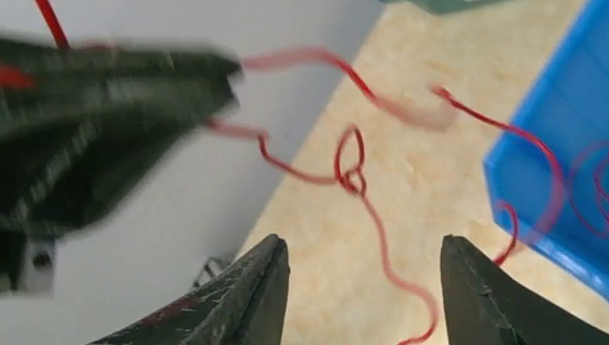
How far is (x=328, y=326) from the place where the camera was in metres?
0.622

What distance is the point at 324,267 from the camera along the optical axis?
660mm

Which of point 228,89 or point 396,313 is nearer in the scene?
point 228,89

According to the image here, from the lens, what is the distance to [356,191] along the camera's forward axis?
663 mm

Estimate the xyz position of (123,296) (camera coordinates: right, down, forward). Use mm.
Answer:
(-245, 170, 806)

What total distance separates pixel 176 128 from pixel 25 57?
4.0 cm

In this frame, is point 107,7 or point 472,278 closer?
point 472,278

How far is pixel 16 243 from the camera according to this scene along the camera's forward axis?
0.191 metres

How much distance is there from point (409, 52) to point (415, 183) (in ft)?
0.597

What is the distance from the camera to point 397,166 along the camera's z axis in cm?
62.7

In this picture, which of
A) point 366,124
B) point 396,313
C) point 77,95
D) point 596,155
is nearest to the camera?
point 77,95

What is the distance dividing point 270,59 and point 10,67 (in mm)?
622

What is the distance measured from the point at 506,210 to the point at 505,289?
35.0 cm

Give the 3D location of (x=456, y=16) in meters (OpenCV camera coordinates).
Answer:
(0.181, -0.186, 0.641)

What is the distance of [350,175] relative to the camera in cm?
68.0

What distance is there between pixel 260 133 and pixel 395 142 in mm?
225

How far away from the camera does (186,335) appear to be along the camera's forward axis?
8.3cm

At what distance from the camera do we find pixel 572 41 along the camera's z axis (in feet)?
1.252

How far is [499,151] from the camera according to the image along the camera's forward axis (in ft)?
1.301

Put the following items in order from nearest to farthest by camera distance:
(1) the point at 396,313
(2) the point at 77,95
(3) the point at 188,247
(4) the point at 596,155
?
(2) the point at 77,95 < (4) the point at 596,155 < (1) the point at 396,313 < (3) the point at 188,247

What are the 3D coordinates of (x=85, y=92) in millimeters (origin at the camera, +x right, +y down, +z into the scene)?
(-53, -20, 145)

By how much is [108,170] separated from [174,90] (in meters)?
0.049
